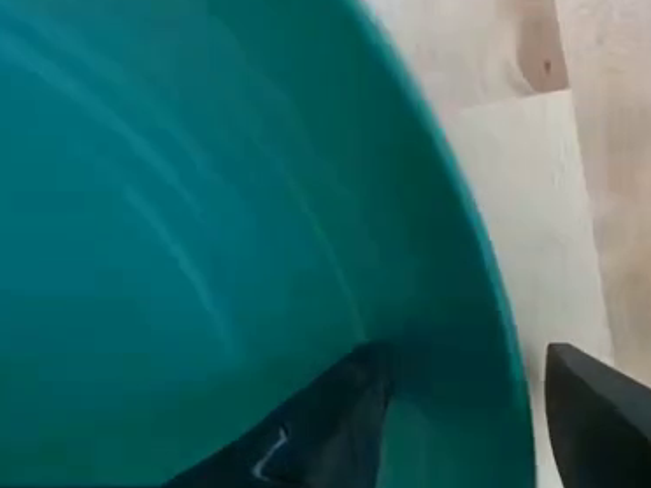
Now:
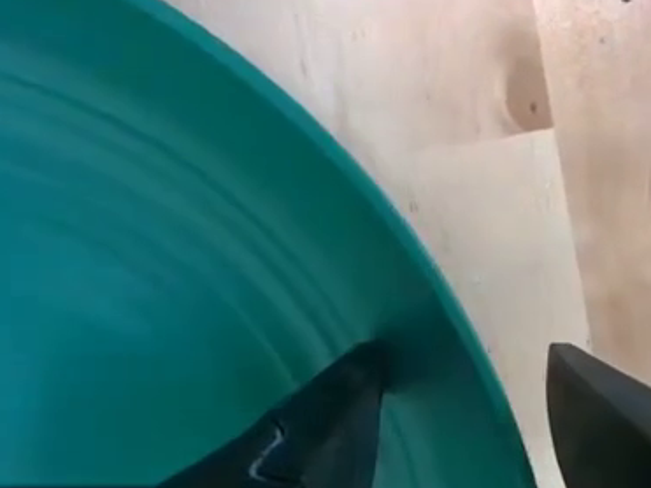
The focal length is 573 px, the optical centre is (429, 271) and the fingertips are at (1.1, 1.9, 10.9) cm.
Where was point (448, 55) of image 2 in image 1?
[454, 4]
